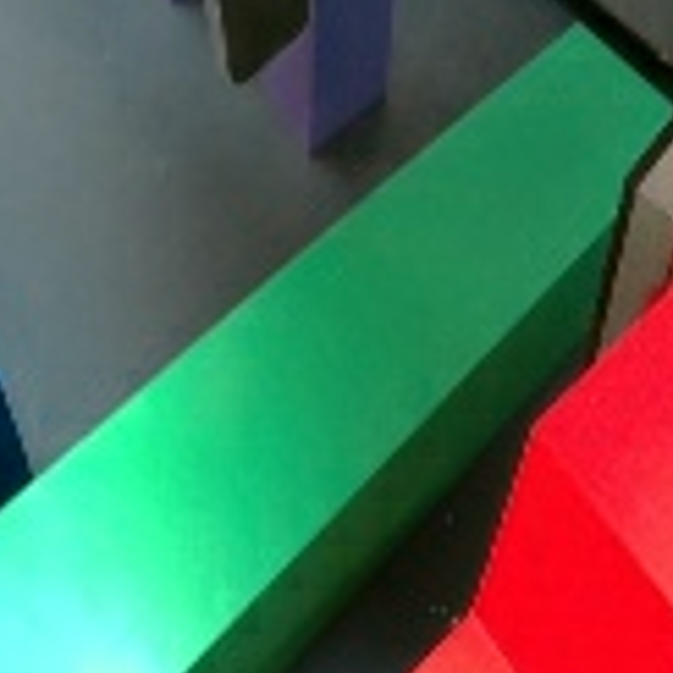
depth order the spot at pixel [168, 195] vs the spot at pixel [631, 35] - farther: spot at pixel [631, 35]
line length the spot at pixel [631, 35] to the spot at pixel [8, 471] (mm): 208
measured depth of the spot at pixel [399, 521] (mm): 180
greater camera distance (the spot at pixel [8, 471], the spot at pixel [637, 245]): spot at pixel [8, 471]
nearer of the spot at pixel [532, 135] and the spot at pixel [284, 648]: spot at pixel [284, 648]
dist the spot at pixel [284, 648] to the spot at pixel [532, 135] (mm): 101
